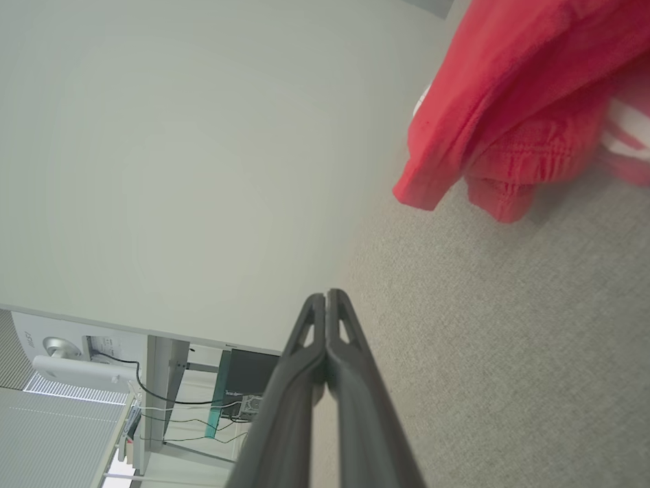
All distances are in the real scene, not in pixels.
point-to-point distance point x=386, y=412–point x=156, y=424 ... 165.3 centimetres
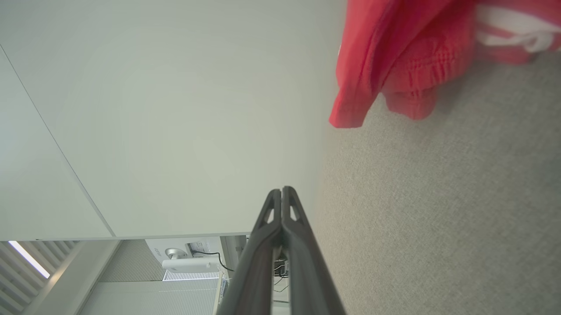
point-to-point distance point x=448, y=50–point x=411, y=158 ... 9.1 centimetres
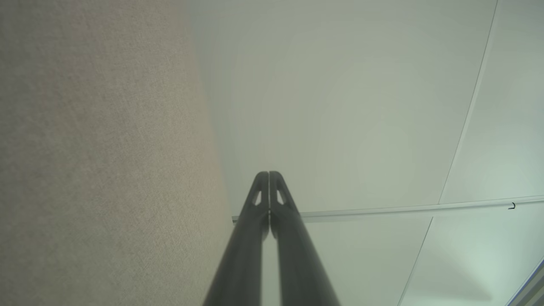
point-to-point distance point x=56, y=174–point x=111, y=25 ... 14.2 centimetres
